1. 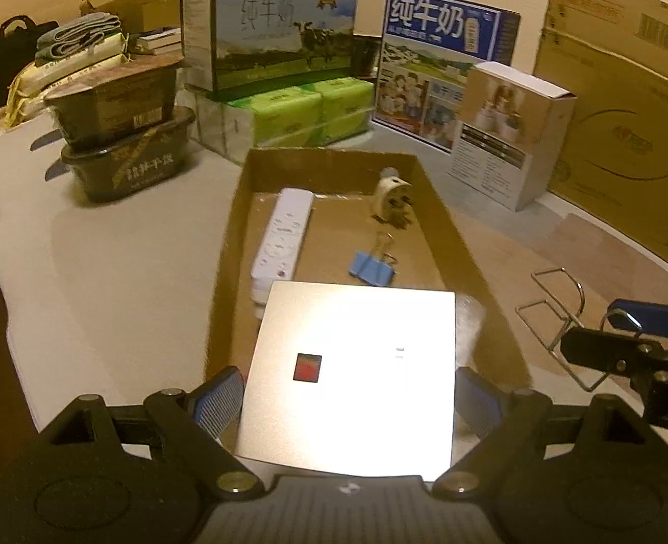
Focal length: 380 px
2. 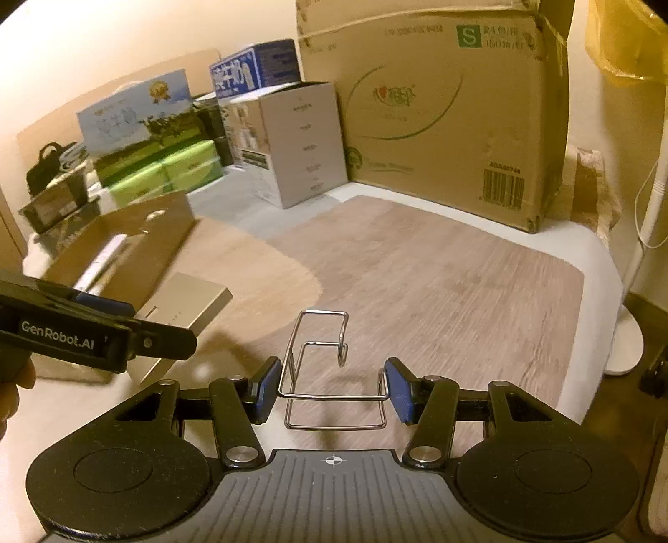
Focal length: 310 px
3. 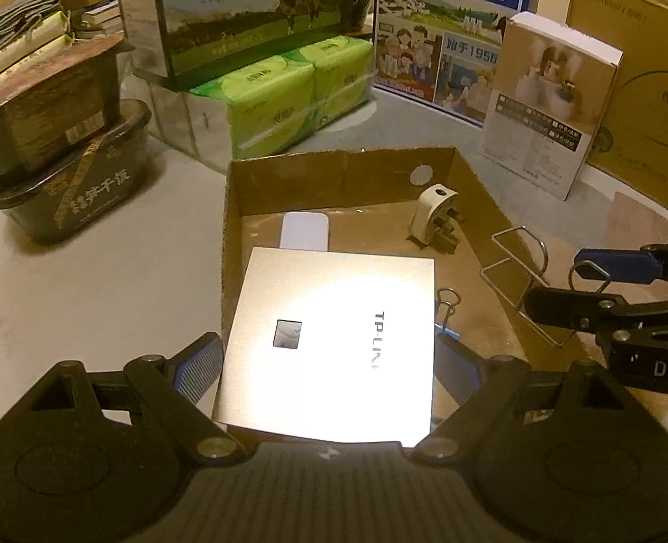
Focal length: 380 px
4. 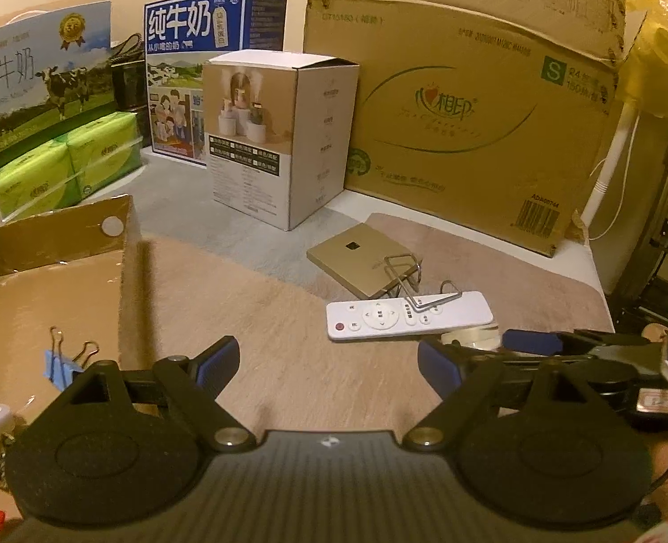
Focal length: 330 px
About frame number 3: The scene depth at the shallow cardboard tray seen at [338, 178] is 33.9 cm.
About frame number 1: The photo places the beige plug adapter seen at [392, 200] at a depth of 43.9 cm.
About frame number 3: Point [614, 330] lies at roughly 11.9 cm from the camera.
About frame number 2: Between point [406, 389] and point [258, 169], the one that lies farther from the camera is point [258, 169].
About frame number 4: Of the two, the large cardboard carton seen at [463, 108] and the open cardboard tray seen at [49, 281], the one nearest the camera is the open cardboard tray.
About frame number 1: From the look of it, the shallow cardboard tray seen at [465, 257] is 33.3 cm from the camera.
